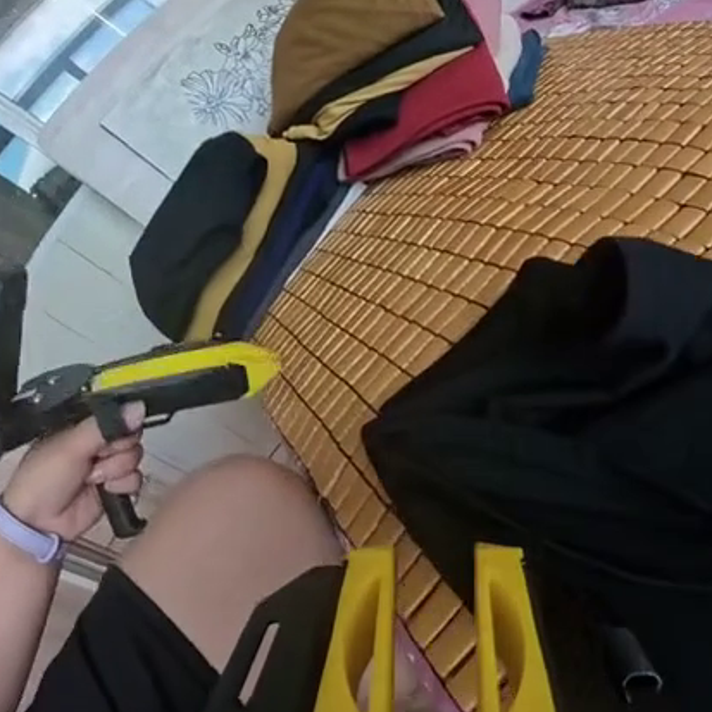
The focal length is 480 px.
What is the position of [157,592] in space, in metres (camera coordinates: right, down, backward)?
(-0.159, 0.166, -0.327)

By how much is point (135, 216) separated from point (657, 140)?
106.3 cm

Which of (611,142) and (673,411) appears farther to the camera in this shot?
(611,142)

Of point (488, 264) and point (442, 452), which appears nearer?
point (442, 452)

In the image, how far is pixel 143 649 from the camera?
298mm

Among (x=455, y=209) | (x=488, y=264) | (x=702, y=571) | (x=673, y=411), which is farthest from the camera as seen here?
(x=455, y=209)

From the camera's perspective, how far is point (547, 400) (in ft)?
0.949

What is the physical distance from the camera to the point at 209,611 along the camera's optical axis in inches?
12.78

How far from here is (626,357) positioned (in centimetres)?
25.9

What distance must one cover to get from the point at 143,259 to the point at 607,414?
2.652ft

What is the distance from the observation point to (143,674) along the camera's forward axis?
28.2 centimetres

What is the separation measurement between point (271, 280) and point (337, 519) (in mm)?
494

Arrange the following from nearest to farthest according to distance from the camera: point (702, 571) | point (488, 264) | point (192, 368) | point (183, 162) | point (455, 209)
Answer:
point (702, 571), point (192, 368), point (488, 264), point (455, 209), point (183, 162)

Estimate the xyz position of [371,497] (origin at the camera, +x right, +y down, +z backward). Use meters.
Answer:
(0.011, 0.106, -0.360)

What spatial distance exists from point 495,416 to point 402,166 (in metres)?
0.559

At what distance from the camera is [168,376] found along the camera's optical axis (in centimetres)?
29.4

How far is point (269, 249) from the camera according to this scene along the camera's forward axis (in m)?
0.770

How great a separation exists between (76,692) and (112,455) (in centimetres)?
17.8

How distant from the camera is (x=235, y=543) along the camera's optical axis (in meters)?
0.358

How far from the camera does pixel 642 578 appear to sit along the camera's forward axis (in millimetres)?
185

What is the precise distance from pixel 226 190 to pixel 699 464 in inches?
26.39

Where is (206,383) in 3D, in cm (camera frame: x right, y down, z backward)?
(-9.3, 1.3, -30.2)

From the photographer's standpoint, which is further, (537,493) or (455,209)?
(455,209)
